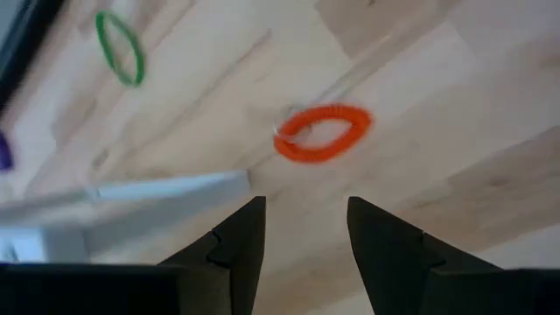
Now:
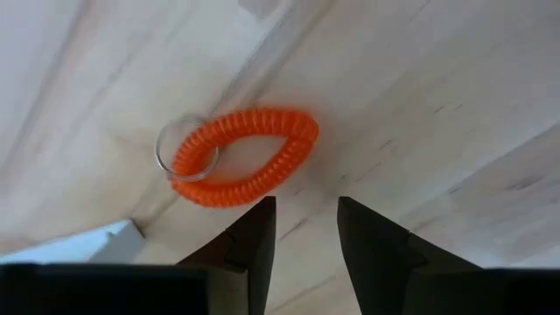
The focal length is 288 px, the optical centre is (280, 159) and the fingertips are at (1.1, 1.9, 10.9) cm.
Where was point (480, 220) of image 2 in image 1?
[470, 206]
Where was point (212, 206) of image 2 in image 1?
[296, 161]
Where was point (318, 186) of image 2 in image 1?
[364, 160]
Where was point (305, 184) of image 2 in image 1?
[356, 157]
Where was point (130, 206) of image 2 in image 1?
[246, 154]
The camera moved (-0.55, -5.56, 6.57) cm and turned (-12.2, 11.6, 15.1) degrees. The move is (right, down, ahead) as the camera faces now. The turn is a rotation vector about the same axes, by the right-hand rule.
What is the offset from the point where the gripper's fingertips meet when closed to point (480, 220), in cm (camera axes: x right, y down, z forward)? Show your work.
In image 1: (470, 206)
Lens distortion: small
Corrected for the turn = (470, 206) rotated by (12.2, -11.6, -15.1) degrees = (394, 104)
Disparity in y = 104 - 220 = -116 px
Pixels from centre = 104 - 159 = -55 px
Depth = (focal length * move down - pixels from centre * move ahead) / disparity = (288 * (-5.56) - (-55) * 6.57) / (-116) = (-1601.28 - (-361.35)) / (-116) = -1239.93 / (-116) = 10.7 cm
Right of the camera = (x - centre x) * depth / focal length = (480 - 280) * 10.7 / 288 = 7.4 cm
Down from the camera = (y - centre y) * depth / focal length = (220 - 159) * 10.7 / 288 = 2.3 cm
From the fingertips = (right, down, depth) - fingertips = (7.4, 2.3, 10.7) - (1.1, 1.9, 10.9) = (6.3, 0.4, -0.2) cm
Between the fingers? no
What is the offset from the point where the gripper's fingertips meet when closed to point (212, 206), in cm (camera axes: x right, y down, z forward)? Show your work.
In image 1: (296, 161)
Lens distortion: small
Corrected for the turn = (296, 161) rotated by (12.2, -11.6, -15.1) degrees = (229, 102)
Disparity in y = 102 - 206 = -104 px
Pixels from centre = 102 - 159 = -57 px
Depth = (focal length * move down - pixels from centre * move ahead) / disparity = (288 * (-5.56) - (-57) * 6.57) / (-104) = (-1601.28 - (-374.49)) / (-104) = -1226.79 / (-104) = 11.8 cm
Right of the camera = (x - centre x) * depth / focal length = (212 - 280) * 11.8 / 288 = -2.8 cm
Down from the camera = (y - centre y) * depth / focal length = (206 - 159) * 11.8 / 288 = 1.9 cm
From the fingertips = (right, down, depth) - fingertips = (-2.8, 1.9, 11.8) - (1.1, 1.9, 10.9) = (-3.9, 0.0, 0.9) cm
Between the fingers? maybe
